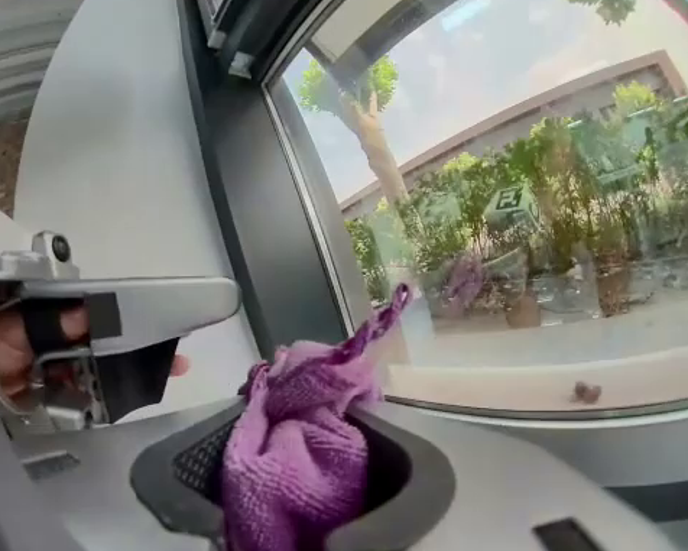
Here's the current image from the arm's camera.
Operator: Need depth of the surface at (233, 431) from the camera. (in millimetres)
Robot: Roughly 65 millimetres.
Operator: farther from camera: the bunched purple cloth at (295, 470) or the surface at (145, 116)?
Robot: My answer is the surface at (145, 116).
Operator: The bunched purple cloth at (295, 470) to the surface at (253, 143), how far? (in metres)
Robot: Looks like 0.350 metres.
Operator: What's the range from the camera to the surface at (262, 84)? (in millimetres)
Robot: Roughly 302 millimetres.
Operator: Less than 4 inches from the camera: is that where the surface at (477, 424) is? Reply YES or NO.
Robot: NO
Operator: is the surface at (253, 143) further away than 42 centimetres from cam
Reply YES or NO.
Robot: NO
